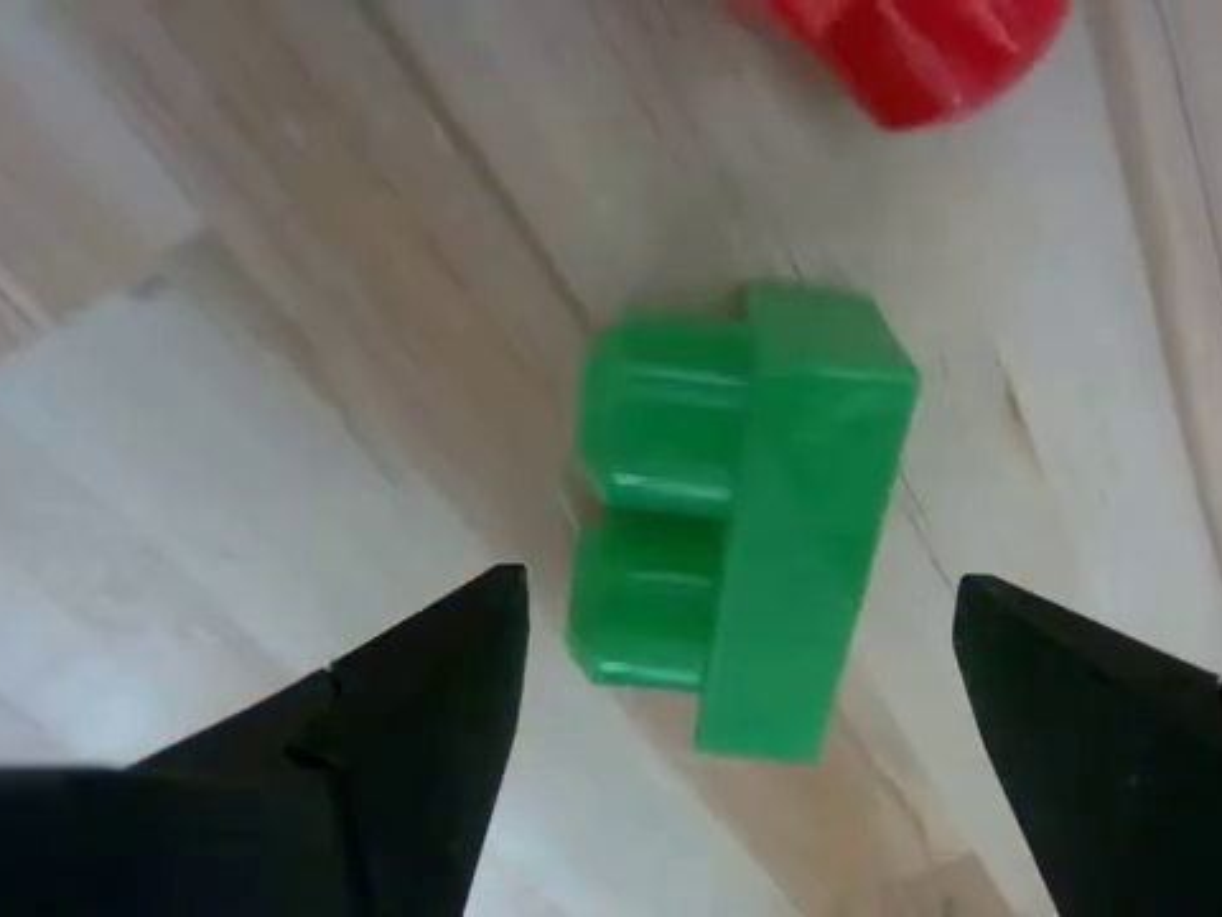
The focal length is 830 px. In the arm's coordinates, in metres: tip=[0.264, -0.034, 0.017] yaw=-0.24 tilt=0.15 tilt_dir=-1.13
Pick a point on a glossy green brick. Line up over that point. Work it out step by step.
Glossy green brick: at (744, 520)
Where the gripper would land: (746, 602)
Gap right in the image ≈ -0.001 m
Gap up in the image ≈ 0.013 m
Image right, in the arm's axes = (cos(yaw), sin(yaw)) = (cos(-0.24), sin(-0.24)) = (0.971, -0.238)
Image up, in the arm's axes = (-sin(yaw), cos(yaw)) = (0.238, 0.971)
Move = gap right * image right + gap up * image up = -0.001 * (0.971, -0.238) + 0.013 * (0.238, 0.971) = (0.002, 0.013) m
Target = tip + move = (0.264, -0.034) + (0.002, 0.013) = (0.266, -0.021) m
Length of the move = sqrt(0.002^2 + 0.013^2) = 0.013 m
Lined up before moving (within 0.02 m)? 0.013 < 0.02, so yes
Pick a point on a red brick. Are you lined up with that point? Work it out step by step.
Red brick: at (922, 54)
Where the gripper would land: (746, 602)
Gap right in the image ≈ 0.015 m
Gap up in the image ≈ 0.064 m
Image right, in the arm's axes = (cos(yaw), sin(yaw)) = (cos(-0.24), sin(-0.24)) = (0.971, -0.238)
Image up, in the arm's axes = (-sin(yaw), cos(yaw)) = (0.238, 0.971)
Move = gap right * image right + gap up * image up = 0.015 * (0.971, -0.238) + 0.064 * (0.238, 0.971) = (0.030, 0.059) m
Target = tip + move = (0.264, -0.034) + (0.030, 0.059) = (0.294, 0.025) m
Length of the move = sqrt(0.030^2 + 0.059^2) = 0.066 m
Lined up (within 0.02 m)? 0.066 >= 0.02, so no
